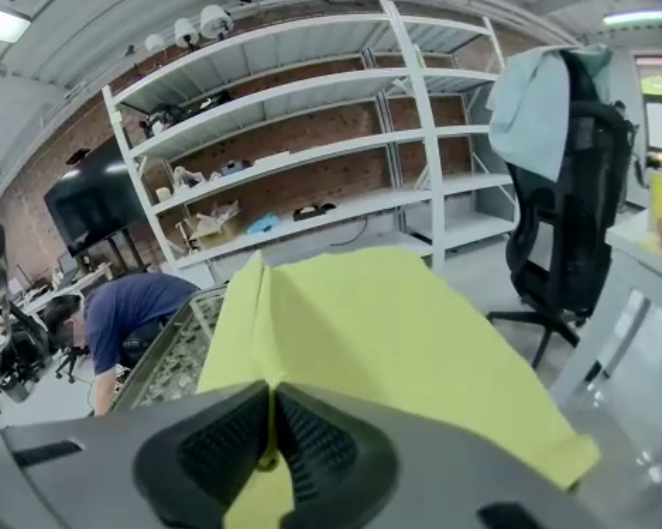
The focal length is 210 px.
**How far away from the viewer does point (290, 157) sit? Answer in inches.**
Maybe 47.1 in.

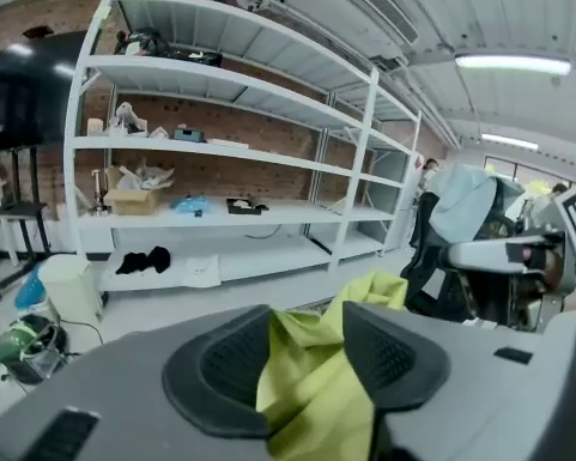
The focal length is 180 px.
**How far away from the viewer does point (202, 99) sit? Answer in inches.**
Maybe 46.5 in.

